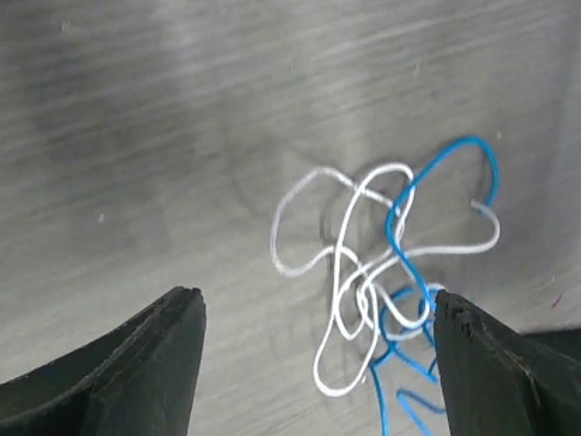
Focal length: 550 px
* **the spot at pixel 424,365 depth value (mm):** 265
* **estimated 3D distance, the spot at pixel 170,167 to the spot at pixel 267,166 (mm):** 29
* **the spot at pixel 49,90 depth estimate (mm):** 134
* **depth to the spot at pixel 183,292 (mm):** 139
* **distance the spot at pixel 498,289 to the spot at pixel 183,292 (mm):** 177
